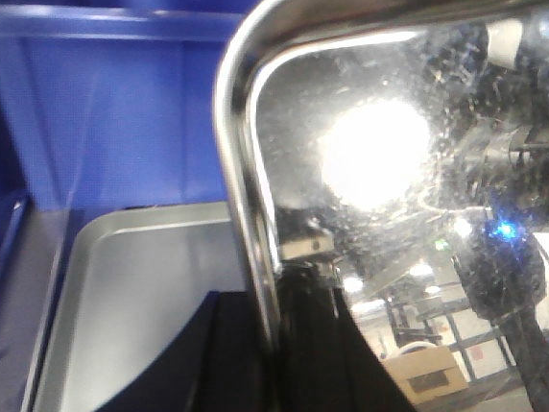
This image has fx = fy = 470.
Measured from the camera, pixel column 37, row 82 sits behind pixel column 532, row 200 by 13.6 cm.
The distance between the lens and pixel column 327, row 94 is 14.0 cm.
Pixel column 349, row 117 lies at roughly 14.5 cm from the camera.
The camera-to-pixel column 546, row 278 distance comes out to 19.2 cm.
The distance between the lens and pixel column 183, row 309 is 35.5 cm.
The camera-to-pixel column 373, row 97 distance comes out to 14.5 cm.
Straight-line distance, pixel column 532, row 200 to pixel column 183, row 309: 25.2 cm.
